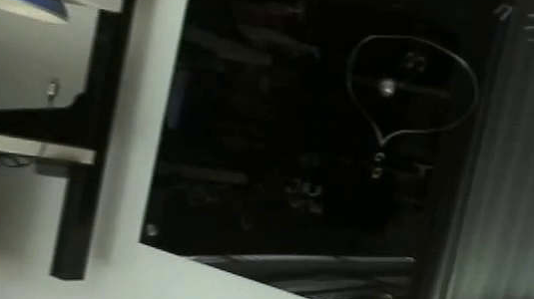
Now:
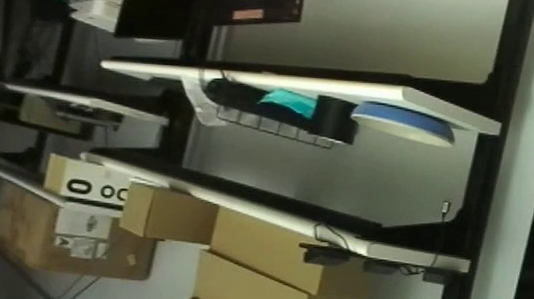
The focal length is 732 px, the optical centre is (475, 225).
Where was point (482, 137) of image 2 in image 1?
[103, 14]
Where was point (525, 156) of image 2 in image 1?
[158, 39]
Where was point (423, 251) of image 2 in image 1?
[27, 139]
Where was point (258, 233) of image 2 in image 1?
out of view
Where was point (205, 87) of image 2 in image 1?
out of view
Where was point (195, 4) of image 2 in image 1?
out of view
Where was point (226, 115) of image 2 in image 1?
out of view
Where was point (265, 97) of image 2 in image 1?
out of view
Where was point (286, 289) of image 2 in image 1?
out of view
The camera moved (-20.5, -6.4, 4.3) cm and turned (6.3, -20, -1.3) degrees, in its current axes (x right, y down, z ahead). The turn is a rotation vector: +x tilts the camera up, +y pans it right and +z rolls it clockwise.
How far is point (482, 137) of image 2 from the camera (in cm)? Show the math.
In image 1: (103, 14)
Lens distortion: small
Without the rotation = (103, 14) rotated by (-6.3, 20, 1.3) degrees = (394, 111)
Shift in x = 394 - 482 = -88 px
Pixels from centre = 394 - 475 = -81 px
Depth = (focal length · move right - pixels from centre · move ahead) / shift = (732 · (-20.5) - (-81) · 4.3) / (-88) = (-15006 - (-348.3)) / (-88) = -14657.7 / (-88) = 166.6 cm
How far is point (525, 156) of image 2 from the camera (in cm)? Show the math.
In image 1: (158, 39)
Lens distortion: small
Without the rotation = (158, 39) rotated by (-6.3, 20, 1.3) degrees = (438, 131)
Shift in x = 438 - 525 = -87 px
Pixels from centre = 438 - 475 = -37 px
Depth = (focal length · move right - pixels from centre · move ahead) / shift = (732 · (-20.5) - (-37) · 4.3) / (-87) = (-15006 - (-159.1)) / (-87) = -14846.9 / (-87) = 170.7 cm
